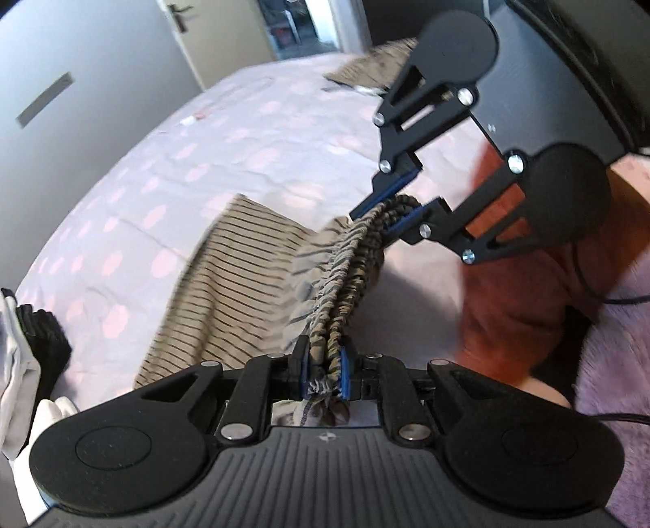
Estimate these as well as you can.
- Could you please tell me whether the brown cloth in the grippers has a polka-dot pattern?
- No, the brown cloth has dark stripes.
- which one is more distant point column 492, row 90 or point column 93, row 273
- point column 93, row 273
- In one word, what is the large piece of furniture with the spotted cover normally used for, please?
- Sleeping
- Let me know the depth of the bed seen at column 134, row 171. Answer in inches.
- 32.3 inches
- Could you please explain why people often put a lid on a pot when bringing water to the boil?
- A lid traps heat and steam, so the water boils faster.
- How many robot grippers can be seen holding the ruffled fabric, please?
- Two grippers
